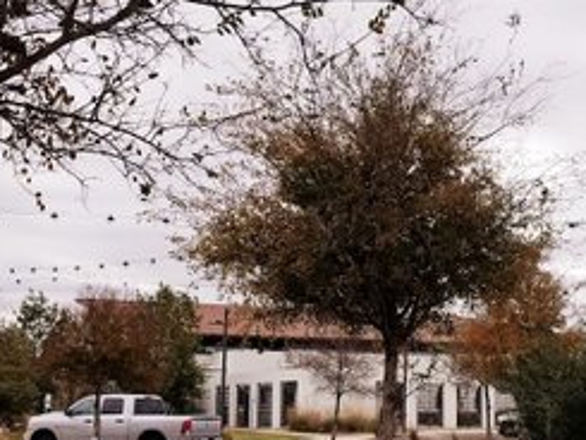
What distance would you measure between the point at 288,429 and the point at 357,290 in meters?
46.2

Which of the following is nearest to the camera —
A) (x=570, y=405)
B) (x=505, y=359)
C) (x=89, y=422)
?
(x=570, y=405)

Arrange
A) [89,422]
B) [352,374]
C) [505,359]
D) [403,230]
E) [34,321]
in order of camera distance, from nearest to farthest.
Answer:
[403,230]
[505,359]
[89,422]
[352,374]
[34,321]

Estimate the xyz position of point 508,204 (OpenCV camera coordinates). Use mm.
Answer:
(2308, -164, 14033)

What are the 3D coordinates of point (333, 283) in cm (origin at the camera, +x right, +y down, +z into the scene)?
(44, 67, 1408)

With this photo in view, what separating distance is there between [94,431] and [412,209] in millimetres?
18436

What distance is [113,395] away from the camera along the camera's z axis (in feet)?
109

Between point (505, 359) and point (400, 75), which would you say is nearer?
point (400, 75)

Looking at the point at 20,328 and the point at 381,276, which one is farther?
the point at 20,328

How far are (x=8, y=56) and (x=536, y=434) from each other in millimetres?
12234

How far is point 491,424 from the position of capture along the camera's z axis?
62.9 m

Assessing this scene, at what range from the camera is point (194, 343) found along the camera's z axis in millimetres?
57532

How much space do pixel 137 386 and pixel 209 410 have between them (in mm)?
30714

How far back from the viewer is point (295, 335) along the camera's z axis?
2068 inches

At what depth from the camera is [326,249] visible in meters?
13.7

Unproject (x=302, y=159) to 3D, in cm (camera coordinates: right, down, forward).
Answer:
(10, -64, 1398)

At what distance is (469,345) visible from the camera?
34915mm

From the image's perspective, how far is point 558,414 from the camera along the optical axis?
16.6m

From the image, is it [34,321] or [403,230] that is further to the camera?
[34,321]

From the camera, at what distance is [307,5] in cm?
623

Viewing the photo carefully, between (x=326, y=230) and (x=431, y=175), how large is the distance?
4.26ft

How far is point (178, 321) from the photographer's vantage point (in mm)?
56605

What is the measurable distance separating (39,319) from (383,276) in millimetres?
45219
